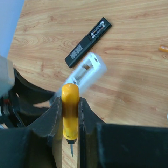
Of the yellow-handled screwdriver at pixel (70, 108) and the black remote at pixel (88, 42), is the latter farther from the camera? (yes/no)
yes
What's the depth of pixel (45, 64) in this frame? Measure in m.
0.505 metres
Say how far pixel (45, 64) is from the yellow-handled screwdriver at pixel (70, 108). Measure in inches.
15.8 inches
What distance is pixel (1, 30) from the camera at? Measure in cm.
70.4 centimetres
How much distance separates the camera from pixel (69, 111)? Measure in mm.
132 millimetres
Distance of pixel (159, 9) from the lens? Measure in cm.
30.7 centimetres
